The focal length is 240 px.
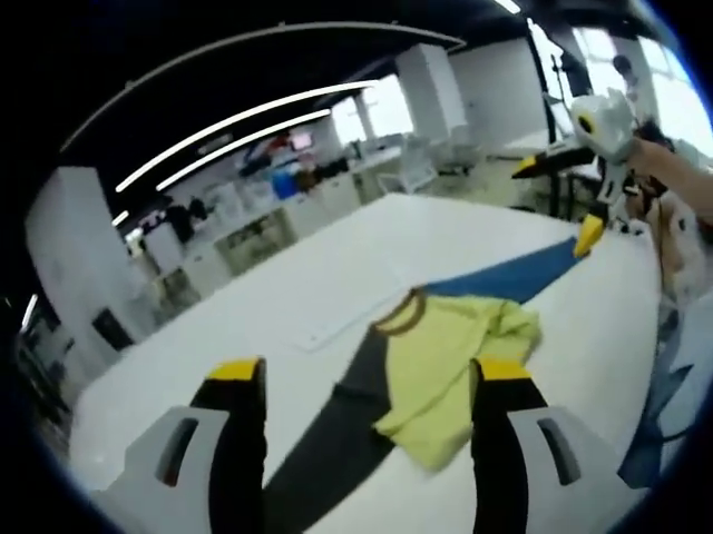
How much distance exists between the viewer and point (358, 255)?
2.387 feet

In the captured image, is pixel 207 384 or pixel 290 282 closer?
pixel 207 384

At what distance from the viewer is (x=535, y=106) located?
8.341 ft

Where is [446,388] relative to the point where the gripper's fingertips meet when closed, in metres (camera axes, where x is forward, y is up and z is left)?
(0.164, -0.133, -0.118)

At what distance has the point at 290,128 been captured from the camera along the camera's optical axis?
5.110 meters

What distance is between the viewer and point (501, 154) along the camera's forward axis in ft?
12.193

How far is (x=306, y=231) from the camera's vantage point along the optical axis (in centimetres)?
228.7

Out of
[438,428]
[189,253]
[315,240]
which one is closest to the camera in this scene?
[438,428]

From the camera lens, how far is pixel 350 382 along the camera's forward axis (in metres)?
0.355

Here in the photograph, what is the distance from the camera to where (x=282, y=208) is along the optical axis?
2.134 meters

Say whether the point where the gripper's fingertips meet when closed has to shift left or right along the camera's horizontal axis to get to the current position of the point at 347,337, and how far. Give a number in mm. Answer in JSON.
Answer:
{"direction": "left", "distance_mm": 34}

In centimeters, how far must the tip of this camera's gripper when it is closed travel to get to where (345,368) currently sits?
29.6

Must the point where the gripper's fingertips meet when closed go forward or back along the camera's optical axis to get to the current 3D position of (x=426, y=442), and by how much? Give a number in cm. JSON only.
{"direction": "forward", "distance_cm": 10.6}

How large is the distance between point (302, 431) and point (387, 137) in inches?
179.62

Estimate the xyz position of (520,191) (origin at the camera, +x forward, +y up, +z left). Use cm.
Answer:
(244.6, 87.0, -196.8)

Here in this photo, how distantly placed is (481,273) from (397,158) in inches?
95.51

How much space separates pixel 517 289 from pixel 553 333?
0.409 feet

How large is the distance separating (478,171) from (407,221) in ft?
11.987

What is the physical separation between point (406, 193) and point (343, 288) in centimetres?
176.4

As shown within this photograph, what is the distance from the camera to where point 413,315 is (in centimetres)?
44.1

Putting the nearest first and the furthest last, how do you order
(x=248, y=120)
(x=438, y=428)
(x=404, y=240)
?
(x=438, y=428)
(x=404, y=240)
(x=248, y=120)

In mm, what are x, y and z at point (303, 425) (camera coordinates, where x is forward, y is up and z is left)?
(299, -262, 98)

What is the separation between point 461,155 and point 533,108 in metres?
1.813

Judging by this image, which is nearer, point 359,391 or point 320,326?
point 359,391

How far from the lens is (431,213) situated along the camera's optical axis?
32.57 inches

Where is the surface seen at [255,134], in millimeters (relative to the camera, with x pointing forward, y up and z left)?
(4768, 3107, 2699)

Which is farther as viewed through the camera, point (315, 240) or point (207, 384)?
point (315, 240)
